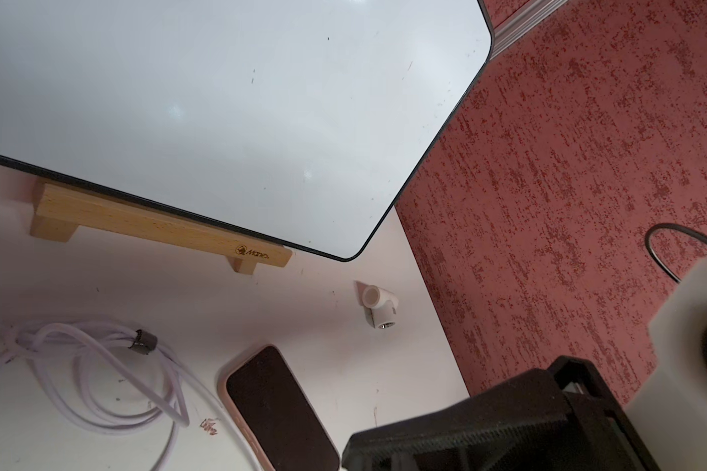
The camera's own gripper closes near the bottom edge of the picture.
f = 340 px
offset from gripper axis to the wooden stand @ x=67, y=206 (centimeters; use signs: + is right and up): [-19.6, 3.2]
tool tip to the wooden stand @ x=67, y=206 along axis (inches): 5.7
